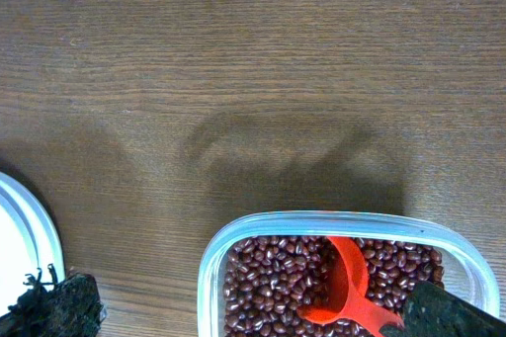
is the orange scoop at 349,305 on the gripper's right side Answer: yes
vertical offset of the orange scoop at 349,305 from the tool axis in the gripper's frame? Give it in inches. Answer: Move 2.9in down.
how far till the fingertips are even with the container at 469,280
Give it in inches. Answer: Close to 2.4in.
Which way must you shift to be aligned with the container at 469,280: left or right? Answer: The answer is right.
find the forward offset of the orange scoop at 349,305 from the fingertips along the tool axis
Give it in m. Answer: 0.065m.
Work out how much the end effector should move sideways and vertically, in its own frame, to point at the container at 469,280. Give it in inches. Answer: Move the gripper 4.5in right and 2.0in down.
